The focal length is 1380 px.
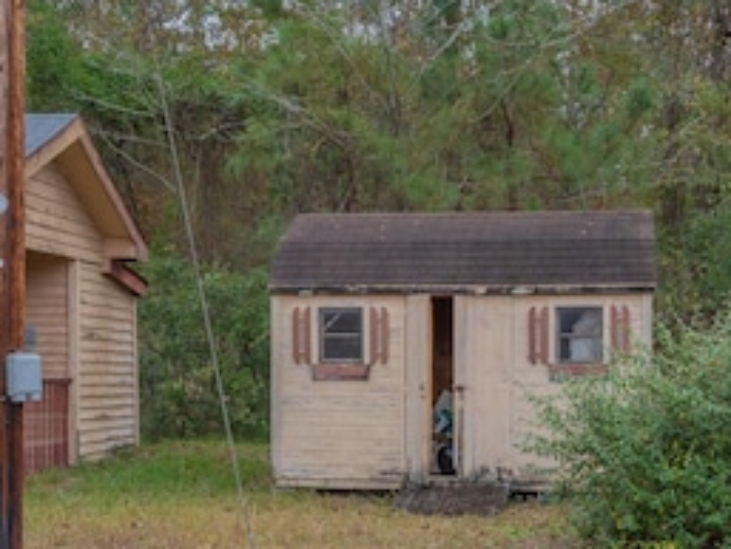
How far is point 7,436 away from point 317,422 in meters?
5.38

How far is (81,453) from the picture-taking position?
45.2ft

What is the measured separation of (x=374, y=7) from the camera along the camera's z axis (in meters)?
17.3

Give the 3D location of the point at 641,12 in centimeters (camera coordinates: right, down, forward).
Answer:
(336, -321, 1829)

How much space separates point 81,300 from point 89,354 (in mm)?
653

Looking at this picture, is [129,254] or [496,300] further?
[129,254]

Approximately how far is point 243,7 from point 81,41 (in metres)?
2.38

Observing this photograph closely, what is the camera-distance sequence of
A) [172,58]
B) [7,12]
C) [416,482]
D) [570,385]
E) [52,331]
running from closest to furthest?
[7,12] < [570,385] < [416,482] < [52,331] < [172,58]

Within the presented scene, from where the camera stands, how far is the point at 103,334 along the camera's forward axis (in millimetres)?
14805

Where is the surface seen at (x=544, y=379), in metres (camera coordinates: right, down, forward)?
(1.42, 0.86, 11.40)

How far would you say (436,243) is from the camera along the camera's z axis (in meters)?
11.9

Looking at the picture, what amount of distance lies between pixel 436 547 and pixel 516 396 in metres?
2.60

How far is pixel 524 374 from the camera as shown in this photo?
1143 centimetres

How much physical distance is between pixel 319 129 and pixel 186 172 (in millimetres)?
3389

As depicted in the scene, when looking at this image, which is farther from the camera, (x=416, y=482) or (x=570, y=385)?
(x=416, y=482)

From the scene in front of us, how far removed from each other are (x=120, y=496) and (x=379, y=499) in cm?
215

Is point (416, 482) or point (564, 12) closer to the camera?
point (416, 482)

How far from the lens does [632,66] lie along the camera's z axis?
17.4 meters

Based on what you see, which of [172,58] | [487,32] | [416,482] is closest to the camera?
[416,482]

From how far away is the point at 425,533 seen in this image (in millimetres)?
9697

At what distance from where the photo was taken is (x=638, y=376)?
28.5ft

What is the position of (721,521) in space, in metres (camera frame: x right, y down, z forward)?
(2.03, 1.44, 8.26)

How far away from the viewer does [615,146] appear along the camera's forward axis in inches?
620
